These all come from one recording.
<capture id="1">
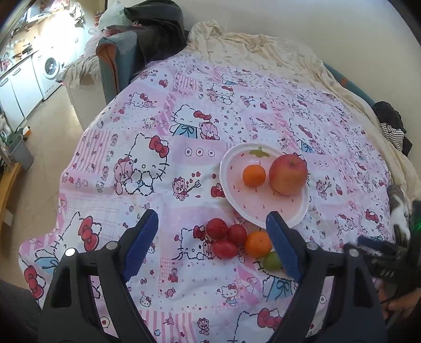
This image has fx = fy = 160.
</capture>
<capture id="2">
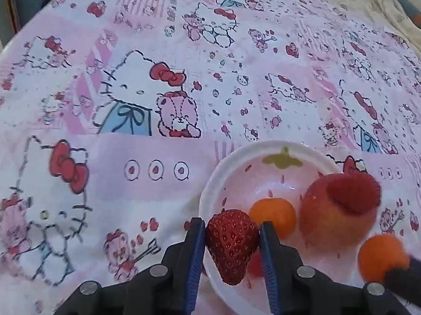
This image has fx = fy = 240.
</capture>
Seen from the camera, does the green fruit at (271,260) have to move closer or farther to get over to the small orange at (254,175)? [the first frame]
farther

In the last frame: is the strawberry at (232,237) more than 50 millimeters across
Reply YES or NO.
NO

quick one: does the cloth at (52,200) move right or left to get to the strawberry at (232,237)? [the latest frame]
right

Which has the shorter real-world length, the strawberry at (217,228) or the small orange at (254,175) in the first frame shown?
the strawberry

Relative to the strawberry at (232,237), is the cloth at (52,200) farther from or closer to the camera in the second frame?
farther

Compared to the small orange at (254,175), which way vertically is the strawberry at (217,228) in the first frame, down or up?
down

